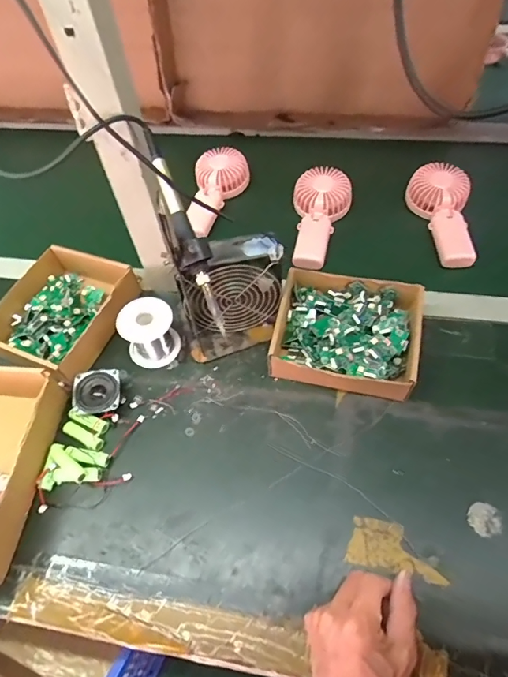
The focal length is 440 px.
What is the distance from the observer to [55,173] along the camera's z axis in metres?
0.94

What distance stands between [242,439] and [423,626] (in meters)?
0.24

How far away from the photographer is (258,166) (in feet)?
2.49

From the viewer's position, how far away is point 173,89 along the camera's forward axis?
784mm

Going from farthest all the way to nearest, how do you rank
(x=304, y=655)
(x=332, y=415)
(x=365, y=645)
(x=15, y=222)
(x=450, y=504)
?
(x=15, y=222) → (x=332, y=415) → (x=450, y=504) → (x=304, y=655) → (x=365, y=645)

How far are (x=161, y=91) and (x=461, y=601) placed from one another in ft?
2.83

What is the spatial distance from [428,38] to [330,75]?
0.37 m

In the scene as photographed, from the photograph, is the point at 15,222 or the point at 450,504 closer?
the point at 450,504

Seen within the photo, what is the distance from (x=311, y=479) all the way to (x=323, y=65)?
2.038ft

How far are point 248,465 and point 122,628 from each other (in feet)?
0.61

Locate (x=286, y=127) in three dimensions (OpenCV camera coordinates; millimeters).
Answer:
(59, -379, 793)

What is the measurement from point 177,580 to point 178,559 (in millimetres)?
18

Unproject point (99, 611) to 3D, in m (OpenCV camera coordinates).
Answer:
(-0.145, 0.256, 0.414)

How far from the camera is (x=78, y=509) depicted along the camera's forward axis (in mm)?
469

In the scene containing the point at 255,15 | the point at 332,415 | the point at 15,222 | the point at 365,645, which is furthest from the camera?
the point at 15,222

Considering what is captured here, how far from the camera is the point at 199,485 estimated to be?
1.549ft

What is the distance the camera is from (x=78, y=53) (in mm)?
369

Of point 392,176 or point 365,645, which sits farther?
point 392,176

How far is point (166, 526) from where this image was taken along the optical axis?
17.95 inches

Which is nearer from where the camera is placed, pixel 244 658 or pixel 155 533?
pixel 244 658

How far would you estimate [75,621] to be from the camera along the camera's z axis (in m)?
0.41

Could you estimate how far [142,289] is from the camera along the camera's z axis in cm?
61.6

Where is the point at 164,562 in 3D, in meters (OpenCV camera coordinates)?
(-0.089, 0.222, 0.437)
